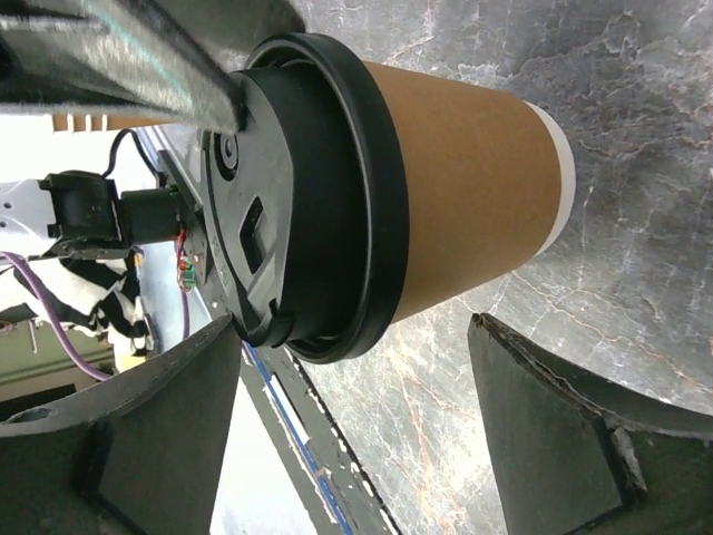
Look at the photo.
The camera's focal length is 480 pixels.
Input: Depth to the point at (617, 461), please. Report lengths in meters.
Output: Approximately 0.064 m
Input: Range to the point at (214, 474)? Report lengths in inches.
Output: Approximately 4.6 in
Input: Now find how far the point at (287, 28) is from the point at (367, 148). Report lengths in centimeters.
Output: Approximately 6.3 cm
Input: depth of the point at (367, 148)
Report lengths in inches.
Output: Approximately 3.8 in
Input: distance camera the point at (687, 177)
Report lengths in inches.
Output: Approximately 5.1 in
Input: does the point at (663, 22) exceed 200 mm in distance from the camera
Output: No
